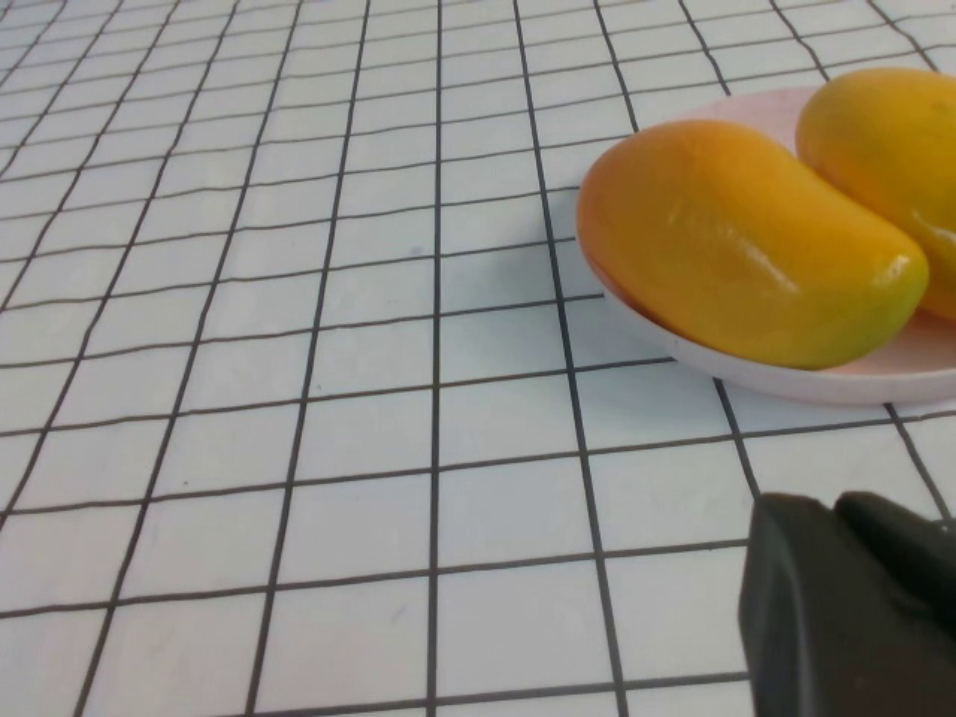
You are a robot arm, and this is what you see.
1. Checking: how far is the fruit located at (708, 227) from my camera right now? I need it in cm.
28.2 cm.
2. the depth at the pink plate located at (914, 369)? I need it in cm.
29.5 cm.
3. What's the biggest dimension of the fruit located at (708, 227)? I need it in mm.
115 mm.
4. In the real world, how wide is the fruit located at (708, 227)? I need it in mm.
66 mm.
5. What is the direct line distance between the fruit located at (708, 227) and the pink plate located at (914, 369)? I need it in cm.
8.4 cm.
